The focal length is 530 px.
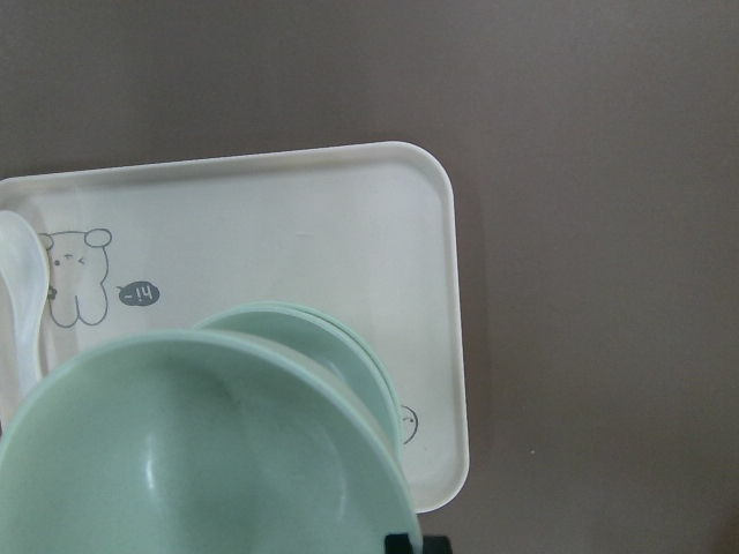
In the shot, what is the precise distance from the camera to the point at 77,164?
34.0 cm

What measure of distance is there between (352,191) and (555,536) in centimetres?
24.3

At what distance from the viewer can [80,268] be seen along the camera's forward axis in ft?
1.135

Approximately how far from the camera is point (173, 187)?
33.2 cm

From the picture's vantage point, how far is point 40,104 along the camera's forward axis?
34.0 cm

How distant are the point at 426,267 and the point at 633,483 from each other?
6.96 inches

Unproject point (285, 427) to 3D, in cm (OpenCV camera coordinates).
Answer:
(-3.3, 5.9, 20.7)

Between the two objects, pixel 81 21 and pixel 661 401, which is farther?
pixel 81 21

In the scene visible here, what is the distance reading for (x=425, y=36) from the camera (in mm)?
305

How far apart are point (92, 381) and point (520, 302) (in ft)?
0.739

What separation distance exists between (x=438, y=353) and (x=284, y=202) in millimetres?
130

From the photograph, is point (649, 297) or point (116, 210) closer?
point (649, 297)

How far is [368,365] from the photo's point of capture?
32.1 centimetres

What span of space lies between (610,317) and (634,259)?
0.118 ft

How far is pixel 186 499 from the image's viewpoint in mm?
203

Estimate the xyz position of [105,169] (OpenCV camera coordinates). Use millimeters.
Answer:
(-167, -67, 335)

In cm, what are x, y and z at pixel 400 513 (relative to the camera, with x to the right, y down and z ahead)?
(1.0, 8.1, 18.3)

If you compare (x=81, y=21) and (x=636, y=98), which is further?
(x=81, y=21)

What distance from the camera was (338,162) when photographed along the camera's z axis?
317 mm

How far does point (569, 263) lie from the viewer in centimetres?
30.7

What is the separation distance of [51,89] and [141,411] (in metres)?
0.250
